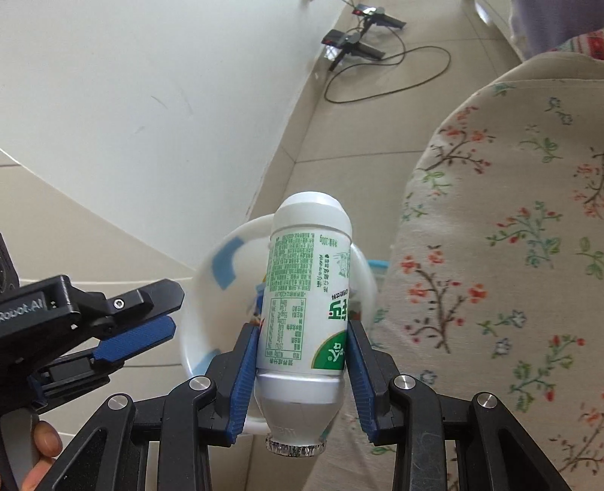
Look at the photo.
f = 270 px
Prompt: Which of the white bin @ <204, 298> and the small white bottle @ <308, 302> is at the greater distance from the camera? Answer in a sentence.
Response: Of the white bin @ <204, 298> and the small white bottle @ <308, 302>, the more distant from the viewpoint is the white bin.

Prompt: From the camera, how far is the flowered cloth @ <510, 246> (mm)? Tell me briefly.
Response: The depth at the flowered cloth @ <510, 246> is 124 mm.

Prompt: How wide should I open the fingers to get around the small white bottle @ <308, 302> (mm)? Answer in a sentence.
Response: To fit around the small white bottle @ <308, 302>, the fingers should spread 33 mm.

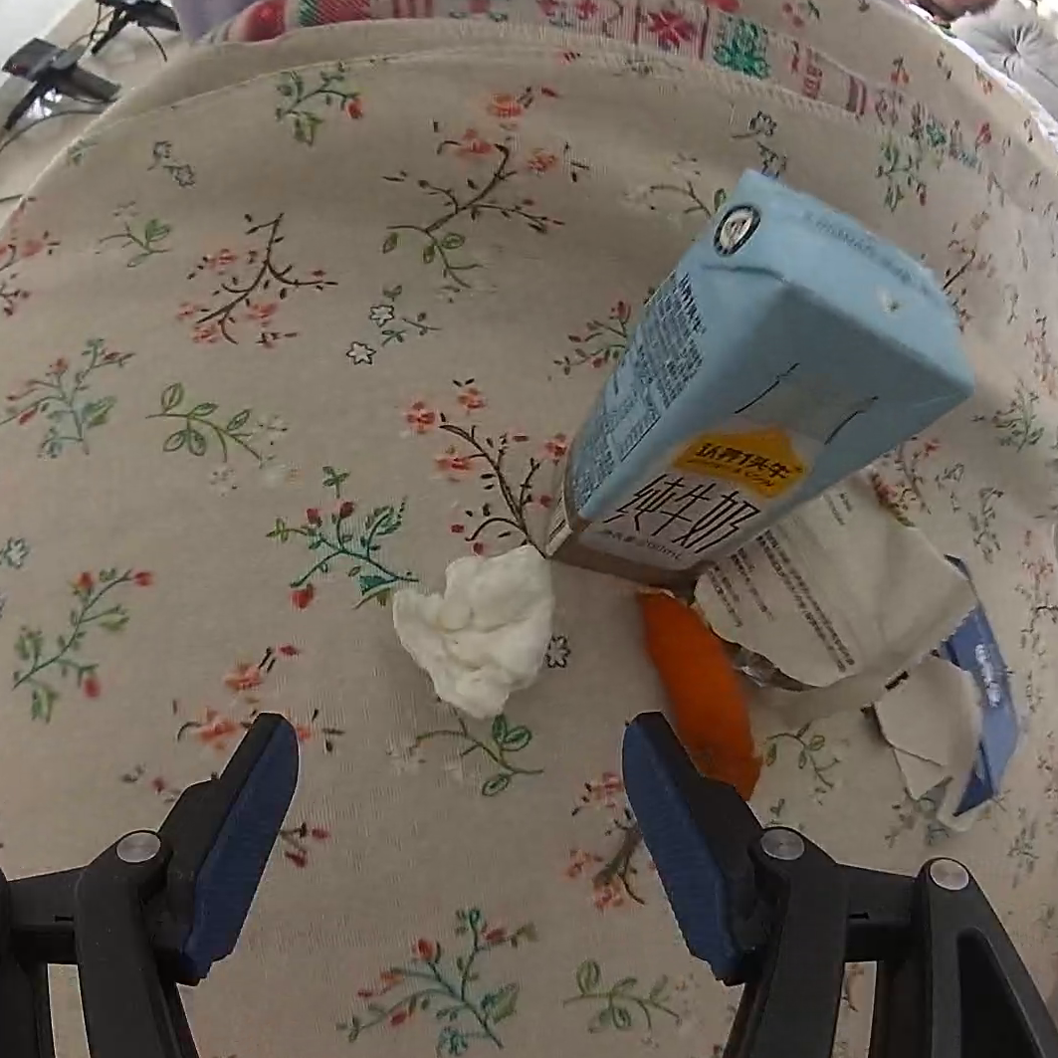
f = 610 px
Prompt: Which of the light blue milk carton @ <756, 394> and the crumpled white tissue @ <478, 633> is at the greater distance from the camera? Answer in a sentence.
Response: Of the light blue milk carton @ <756, 394> and the crumpled white tissue @ <478, 633>, the more distant from the viewpoint is the crumpled white tissue.

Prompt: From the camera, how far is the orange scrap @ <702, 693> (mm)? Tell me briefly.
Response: The depth at the orange scrap @ <702, 693> is 162 mm.

